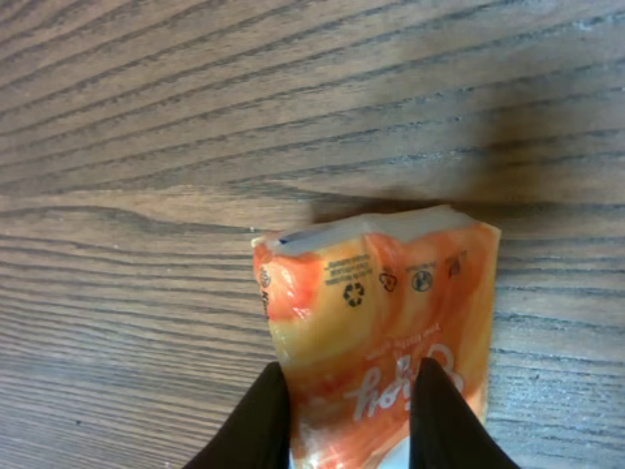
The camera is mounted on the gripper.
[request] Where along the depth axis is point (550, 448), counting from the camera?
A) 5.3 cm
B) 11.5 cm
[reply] B
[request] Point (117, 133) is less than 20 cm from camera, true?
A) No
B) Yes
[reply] B
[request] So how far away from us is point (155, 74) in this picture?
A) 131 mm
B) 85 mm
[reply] A
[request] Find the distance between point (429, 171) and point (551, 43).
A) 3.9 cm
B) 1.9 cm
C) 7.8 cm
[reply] A
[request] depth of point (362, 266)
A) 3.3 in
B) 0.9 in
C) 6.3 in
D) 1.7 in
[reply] A
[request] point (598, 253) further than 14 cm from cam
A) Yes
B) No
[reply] B
